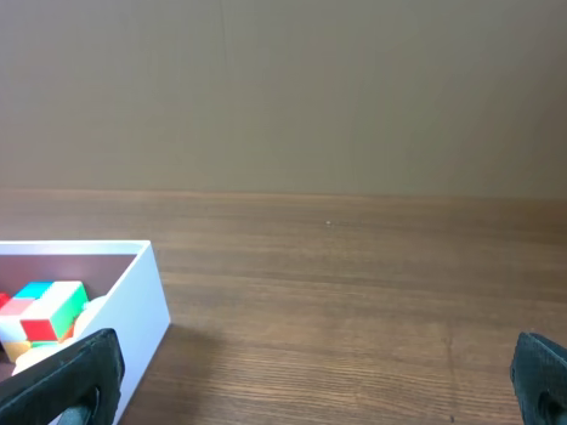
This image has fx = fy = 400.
The fingertips would draw level with the small coloured block located at (15, 347) after a forward move of 6.6 in.
To line up with the small coloured block located at (15, 347), the gripper must shift left.
